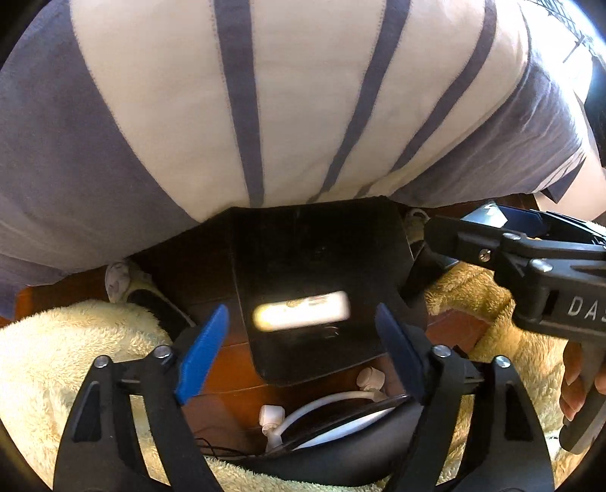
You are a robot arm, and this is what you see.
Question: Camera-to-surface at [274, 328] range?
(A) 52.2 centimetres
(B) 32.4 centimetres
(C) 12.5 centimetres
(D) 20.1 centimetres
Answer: (D)

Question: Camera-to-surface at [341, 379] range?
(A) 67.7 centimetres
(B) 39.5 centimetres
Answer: (B)

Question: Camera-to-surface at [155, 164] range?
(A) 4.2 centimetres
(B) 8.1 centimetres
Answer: (B)

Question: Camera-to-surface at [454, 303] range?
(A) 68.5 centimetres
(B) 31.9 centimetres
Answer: (B)

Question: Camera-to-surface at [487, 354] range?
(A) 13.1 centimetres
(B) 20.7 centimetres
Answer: (B)

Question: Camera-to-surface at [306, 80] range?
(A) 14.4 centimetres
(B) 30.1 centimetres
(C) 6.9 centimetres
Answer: (C)

